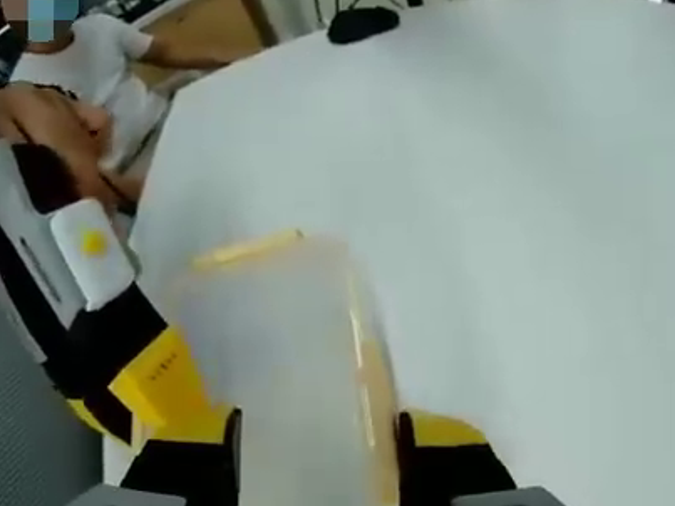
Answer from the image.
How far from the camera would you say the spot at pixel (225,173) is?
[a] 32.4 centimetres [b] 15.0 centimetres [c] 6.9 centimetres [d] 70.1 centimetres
[a] 32.4 centimetres
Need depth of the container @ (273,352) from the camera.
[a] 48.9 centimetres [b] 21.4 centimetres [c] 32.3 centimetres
[b] 21.4 centimetres
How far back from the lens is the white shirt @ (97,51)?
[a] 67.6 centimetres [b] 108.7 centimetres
[a] 67.6 centimetres
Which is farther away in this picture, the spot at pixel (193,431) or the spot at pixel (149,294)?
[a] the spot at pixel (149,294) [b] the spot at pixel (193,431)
[a] the spot at pixel (149,294)
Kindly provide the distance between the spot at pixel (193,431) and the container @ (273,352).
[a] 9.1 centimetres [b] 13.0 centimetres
[b] 13.0 centimetres
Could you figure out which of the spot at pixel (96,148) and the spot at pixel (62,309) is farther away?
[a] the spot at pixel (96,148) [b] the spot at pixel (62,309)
[a] the spot at pixel (96,148)
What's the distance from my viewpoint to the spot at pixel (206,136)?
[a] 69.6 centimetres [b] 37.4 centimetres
[b] 37.4 centimetres
